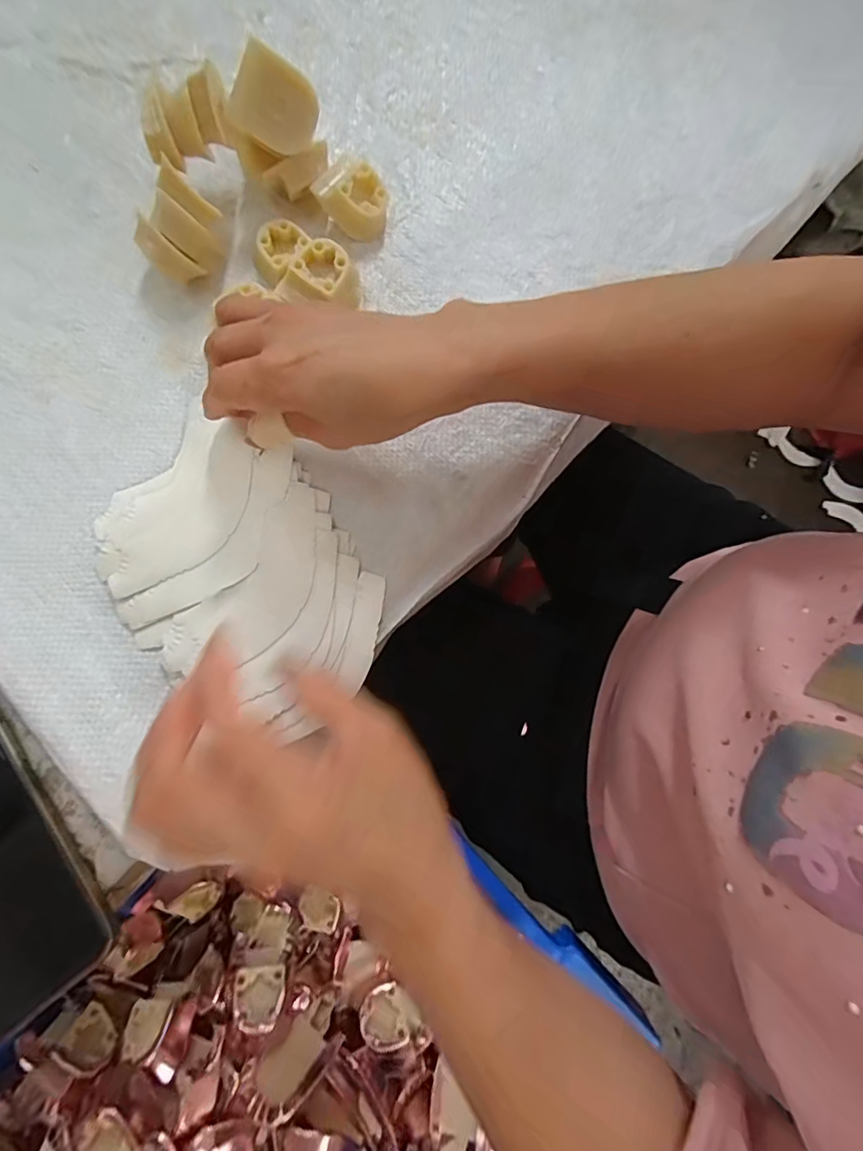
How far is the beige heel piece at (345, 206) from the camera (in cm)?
33.0
